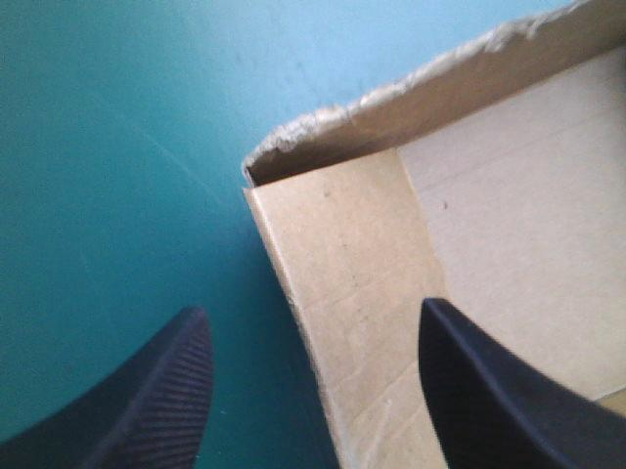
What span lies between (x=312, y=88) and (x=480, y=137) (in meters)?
0.098

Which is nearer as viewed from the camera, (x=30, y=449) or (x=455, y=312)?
(x=30, y=449)

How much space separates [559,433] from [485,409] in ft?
0.053

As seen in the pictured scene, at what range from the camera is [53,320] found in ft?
0.910

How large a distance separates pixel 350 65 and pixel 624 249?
0.596ft

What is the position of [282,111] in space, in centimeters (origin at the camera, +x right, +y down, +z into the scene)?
(-1.6, -5.7, 27.7)

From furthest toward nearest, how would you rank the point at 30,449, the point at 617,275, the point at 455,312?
the point at 617,275 → the point at 455,312 → the point at 30,449

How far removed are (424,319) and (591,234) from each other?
0.203 meters

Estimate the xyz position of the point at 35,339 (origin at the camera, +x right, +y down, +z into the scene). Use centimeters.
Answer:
(-15.5, 7.3, 27.7)

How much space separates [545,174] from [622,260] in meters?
0.062

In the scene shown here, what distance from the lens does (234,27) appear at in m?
0.278

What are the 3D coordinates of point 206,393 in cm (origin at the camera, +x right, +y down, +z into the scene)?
(-2.4, 4.2, 11.2)

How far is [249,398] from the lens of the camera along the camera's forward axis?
0.914ft

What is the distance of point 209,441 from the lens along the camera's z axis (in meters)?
0.279

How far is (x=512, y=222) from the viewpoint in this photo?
269 millimetres

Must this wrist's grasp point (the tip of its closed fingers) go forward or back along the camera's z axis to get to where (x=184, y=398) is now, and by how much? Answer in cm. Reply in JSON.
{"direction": "back", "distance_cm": 2.3}

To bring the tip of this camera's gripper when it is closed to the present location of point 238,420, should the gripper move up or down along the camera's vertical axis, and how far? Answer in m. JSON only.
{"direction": "down", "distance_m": 0.089}

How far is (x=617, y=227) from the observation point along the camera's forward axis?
0.268 metres

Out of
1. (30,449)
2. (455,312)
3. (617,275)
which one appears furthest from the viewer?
(617,275)

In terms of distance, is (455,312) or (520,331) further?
(520,331)

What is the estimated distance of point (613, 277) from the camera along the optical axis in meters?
0.267

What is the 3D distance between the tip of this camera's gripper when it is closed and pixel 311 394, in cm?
17.4

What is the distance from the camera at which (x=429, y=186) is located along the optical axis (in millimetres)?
270

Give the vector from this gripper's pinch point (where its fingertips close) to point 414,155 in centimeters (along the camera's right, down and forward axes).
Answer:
(5.7, -6.2, 15.1)

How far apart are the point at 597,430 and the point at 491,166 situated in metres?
0.222

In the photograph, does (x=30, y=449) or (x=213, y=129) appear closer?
(x=30, y=449)

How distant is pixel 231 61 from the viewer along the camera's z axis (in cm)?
27.8
